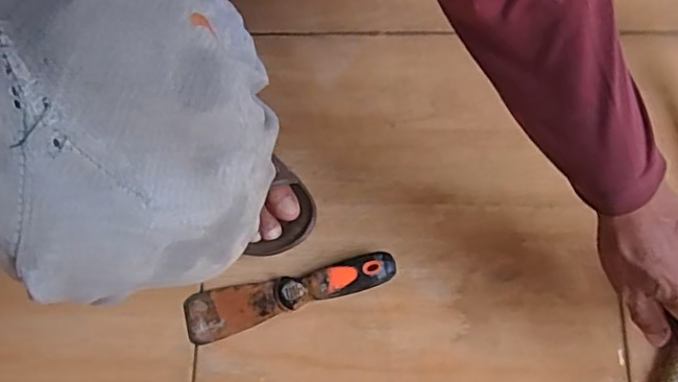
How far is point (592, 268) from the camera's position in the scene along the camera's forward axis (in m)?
0.56

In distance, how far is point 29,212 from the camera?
16.7cm

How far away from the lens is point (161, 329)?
1.875 feet

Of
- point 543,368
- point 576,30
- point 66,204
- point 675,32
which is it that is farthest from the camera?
point 675,32

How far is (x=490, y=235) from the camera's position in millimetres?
581

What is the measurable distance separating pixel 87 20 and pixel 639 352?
550mm

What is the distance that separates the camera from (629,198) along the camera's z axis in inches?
16.16

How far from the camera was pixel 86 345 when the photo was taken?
1.879 feet

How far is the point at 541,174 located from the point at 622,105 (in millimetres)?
205

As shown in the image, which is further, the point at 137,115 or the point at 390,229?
the point at 390,229

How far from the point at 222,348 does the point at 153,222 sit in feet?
1.35

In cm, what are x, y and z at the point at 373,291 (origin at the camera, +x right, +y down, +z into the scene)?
(3.4, 9.7, 57.0)

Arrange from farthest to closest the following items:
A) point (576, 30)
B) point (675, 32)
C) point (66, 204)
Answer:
point (675, 32)
point (576, 30)
point (66, 204)

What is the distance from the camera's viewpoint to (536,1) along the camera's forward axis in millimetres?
360

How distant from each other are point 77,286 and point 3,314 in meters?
0.48

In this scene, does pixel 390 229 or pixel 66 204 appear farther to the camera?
pixel 390 229

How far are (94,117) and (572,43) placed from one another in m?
0.30

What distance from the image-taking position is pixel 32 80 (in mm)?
156

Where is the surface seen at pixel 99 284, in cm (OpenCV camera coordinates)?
(-7.7, 3.0, 19.1)

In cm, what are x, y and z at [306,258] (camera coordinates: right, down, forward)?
(-3.2, 6.5, 57.6)

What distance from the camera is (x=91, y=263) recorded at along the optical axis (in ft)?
0.59

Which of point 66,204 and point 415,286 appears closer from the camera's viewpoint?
point 66,204

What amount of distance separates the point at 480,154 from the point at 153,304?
0.36 meters
